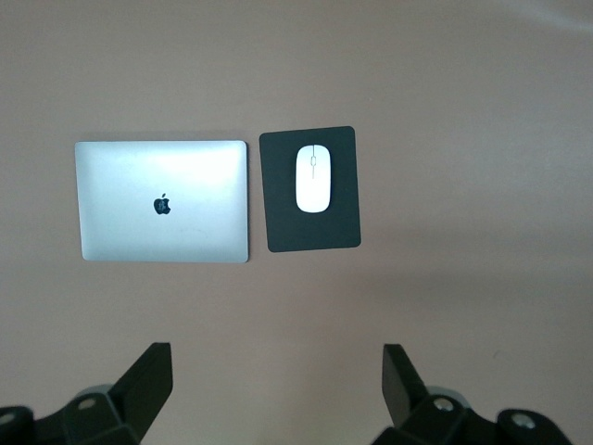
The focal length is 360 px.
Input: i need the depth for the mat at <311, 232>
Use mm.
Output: 634
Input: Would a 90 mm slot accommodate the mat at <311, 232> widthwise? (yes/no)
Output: no
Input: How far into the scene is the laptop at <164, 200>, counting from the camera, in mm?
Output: 630
